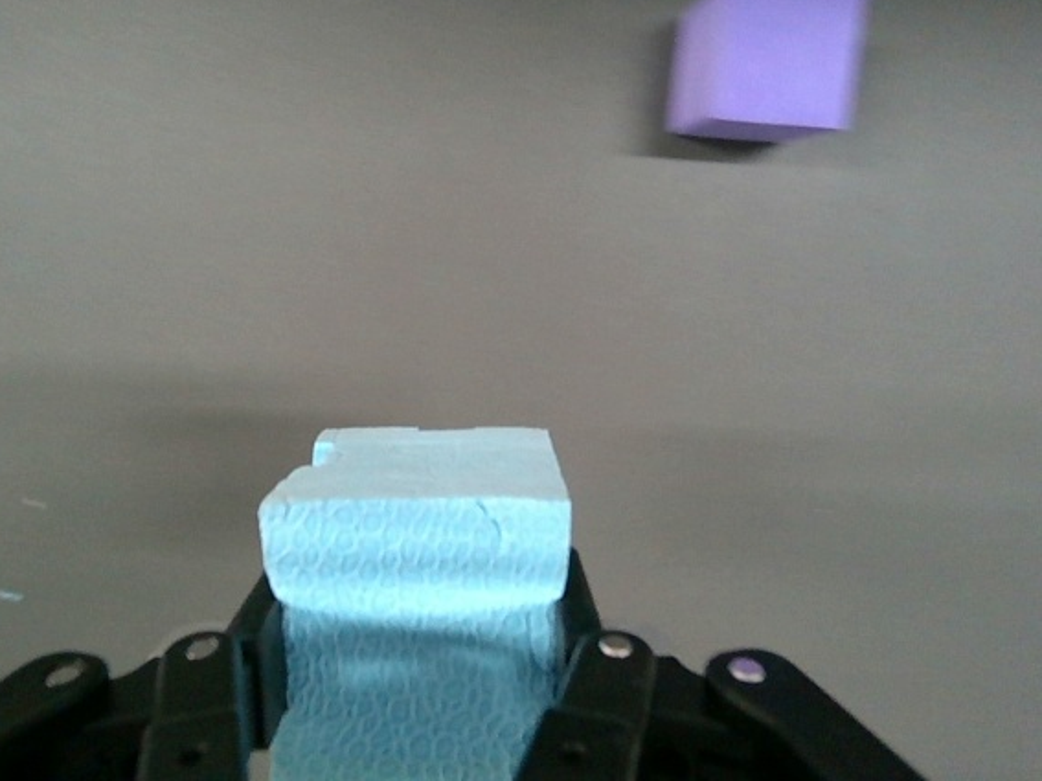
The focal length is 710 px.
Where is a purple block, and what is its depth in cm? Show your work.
Position in the image: (767, 59)
Edges: (673, 54), (858, 68)
Size in the image = √((858 - 673)² + (68 - 54)²) = 186 px
Physical size ≈ 8.5 cm
Distance from the camera = focal length × physical size / size in the image = 710 × 8.5 / 186 = 32.4 cm
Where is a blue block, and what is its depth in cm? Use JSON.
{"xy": [419, 605], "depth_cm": 13.5}
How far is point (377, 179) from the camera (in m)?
0.38
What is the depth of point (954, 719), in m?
0.43
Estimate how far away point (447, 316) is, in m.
0.39
